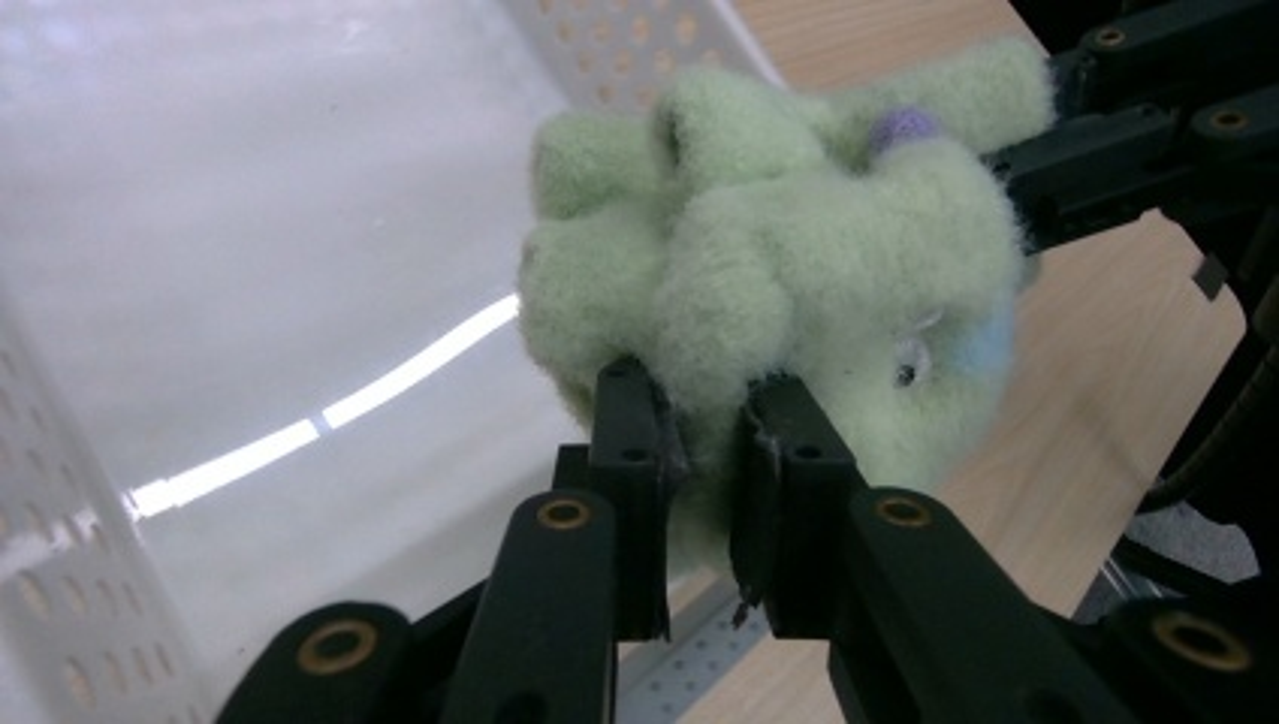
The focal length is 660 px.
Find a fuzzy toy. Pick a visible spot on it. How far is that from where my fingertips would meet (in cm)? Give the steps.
Where the fingertips would meet: pixel (695, 405), depth ~ 11.4 cm
Fuzzy toy: pixel (785, 257), depth ~ 8.4 cm
Forward = object depth - fingertip depth = 8.4 - 11.4 = -3.0 cm
Right of the fingertips ~ 0.9 cm
Down from the fingertips ~ -2.1 cm
Distance = sqrt(forward**2 + right**2 + down**2) = sqrt((-3.0)**2 + 0.9**2 + (-2.1)**2) = 3.8 cm
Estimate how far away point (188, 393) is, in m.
0.176
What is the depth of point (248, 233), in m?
0.198
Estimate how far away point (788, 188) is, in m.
0.090
